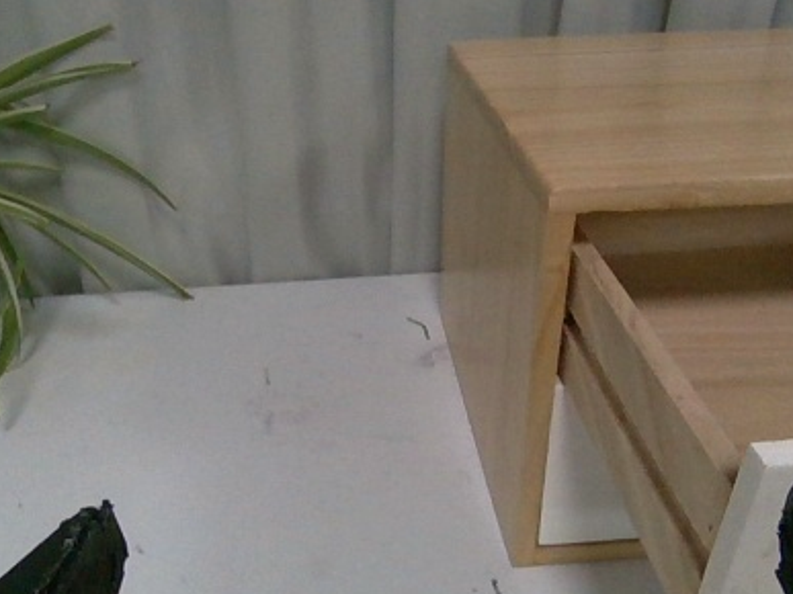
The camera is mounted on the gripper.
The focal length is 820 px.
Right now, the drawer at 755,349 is 32 cm from the gripper tips.
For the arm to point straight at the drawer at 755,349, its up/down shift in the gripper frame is 13 cm down.
